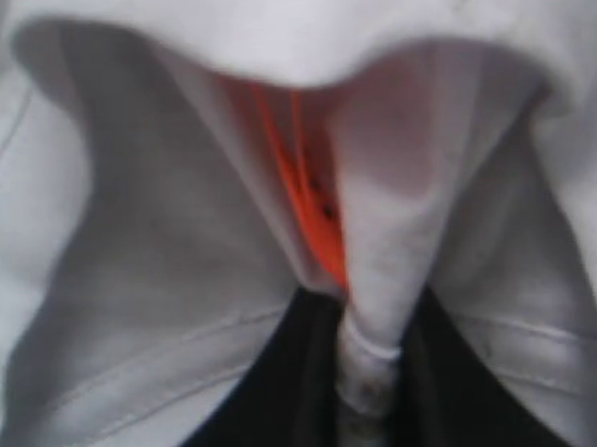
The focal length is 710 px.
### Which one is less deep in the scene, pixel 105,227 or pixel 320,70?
pixel 320,70

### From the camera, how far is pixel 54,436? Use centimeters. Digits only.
13.0

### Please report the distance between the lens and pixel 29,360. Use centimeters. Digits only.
12.7

